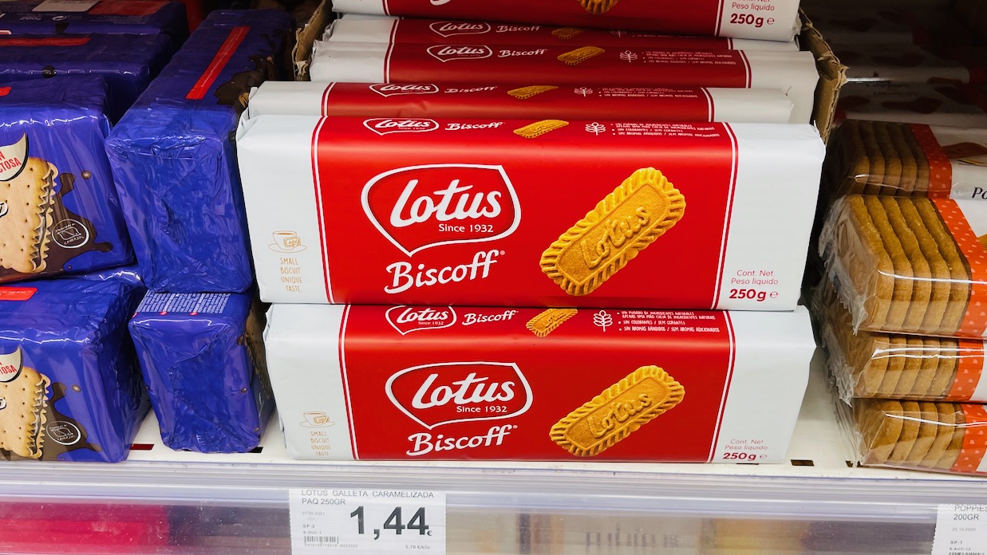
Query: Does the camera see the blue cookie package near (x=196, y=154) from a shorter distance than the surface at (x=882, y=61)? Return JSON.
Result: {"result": true}
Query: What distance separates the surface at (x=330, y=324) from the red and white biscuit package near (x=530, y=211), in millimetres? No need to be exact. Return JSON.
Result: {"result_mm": 90}
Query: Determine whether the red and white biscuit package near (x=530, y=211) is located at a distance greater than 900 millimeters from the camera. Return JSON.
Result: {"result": false}
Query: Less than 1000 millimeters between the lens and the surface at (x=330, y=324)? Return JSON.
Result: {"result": true}
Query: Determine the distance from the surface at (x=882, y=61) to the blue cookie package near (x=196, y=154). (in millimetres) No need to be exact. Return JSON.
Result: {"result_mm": 403}
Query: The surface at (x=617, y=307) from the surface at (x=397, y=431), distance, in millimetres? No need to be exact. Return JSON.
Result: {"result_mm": 102}
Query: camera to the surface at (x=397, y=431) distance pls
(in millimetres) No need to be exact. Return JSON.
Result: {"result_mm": 539}
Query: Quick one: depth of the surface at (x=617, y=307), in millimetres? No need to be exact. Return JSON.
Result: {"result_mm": 531}
